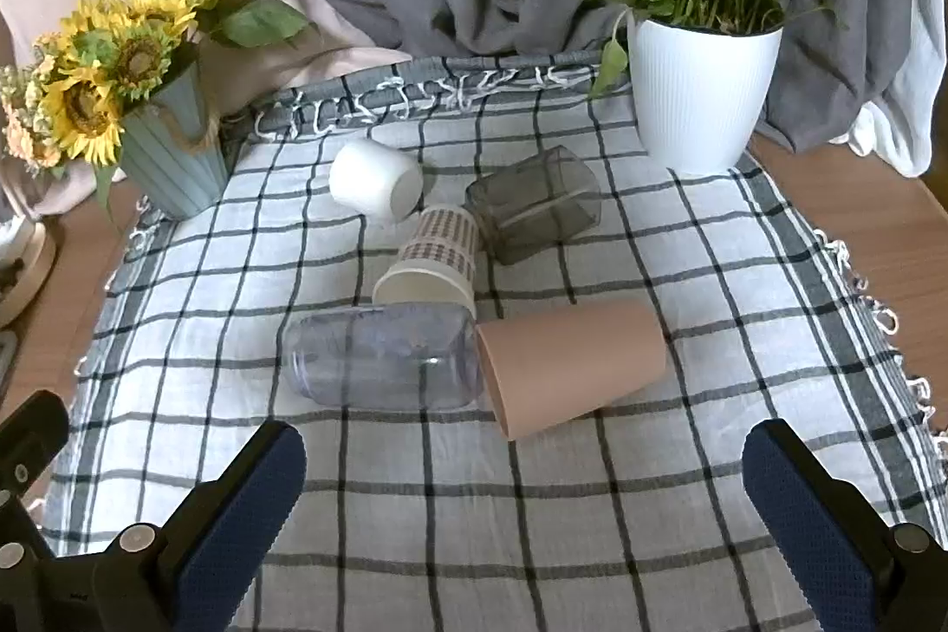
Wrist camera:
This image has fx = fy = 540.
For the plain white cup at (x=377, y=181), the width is 8.5 cm.
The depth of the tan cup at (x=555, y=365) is 29.7 cm.
